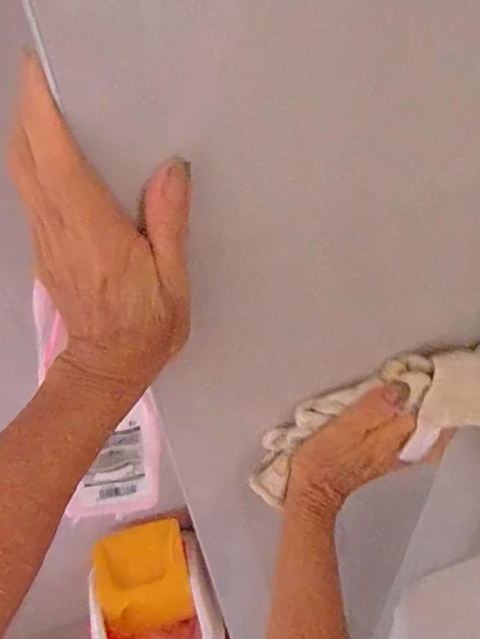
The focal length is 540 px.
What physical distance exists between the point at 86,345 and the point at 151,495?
0.270 m

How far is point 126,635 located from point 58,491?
2.549 ft

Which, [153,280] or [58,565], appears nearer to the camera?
[153,280]

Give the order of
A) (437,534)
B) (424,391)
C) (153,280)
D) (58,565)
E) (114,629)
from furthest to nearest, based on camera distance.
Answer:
1. (58,565)
2. (114,629)
3. (437,534)
4. (424,391)
5. (153,280)

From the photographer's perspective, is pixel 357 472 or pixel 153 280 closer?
pixel 153 280

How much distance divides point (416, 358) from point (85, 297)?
0.762 ft

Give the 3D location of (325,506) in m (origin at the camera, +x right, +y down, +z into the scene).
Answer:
(0.059, 0.128, 0.370)

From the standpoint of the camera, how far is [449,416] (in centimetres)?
36.1

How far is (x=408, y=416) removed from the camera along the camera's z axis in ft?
1.225

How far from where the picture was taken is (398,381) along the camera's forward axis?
1.228 feet

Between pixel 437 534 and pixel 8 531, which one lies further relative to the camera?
pixel 437 534

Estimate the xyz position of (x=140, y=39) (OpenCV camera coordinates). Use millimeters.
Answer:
(-232, -650, 1263)

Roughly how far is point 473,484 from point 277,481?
0.620 ft

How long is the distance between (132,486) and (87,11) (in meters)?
1.083

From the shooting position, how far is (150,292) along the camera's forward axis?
243 mm

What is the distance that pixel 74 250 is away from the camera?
9.22 inches

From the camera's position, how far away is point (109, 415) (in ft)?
0.863

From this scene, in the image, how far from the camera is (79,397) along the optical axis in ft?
0.858

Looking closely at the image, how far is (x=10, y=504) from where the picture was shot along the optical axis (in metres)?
0.245

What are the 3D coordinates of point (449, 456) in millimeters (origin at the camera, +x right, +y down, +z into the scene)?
(189, 123, 489)

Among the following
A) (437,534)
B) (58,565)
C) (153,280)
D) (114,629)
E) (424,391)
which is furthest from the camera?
(58,565)

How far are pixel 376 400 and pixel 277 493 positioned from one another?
3.95 inches

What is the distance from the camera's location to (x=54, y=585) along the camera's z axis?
1.164 m
